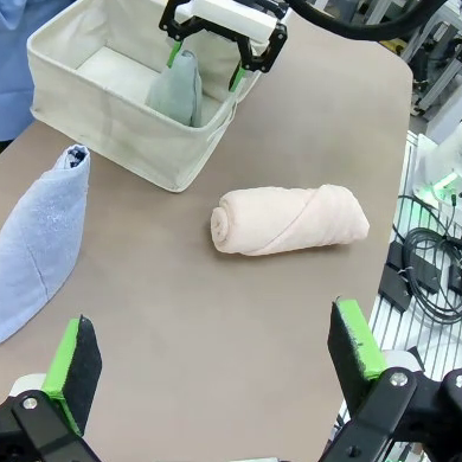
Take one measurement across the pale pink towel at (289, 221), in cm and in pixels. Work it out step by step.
Physical size ≈ 8.3 cm
Opposite edges: (286, 188), (292, 248)
Size in the image = sqrt((292 - 286)^2 + (248 - 188)^2) = 60 px
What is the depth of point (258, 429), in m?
0.473
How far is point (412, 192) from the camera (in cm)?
93.9
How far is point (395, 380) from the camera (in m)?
0.080
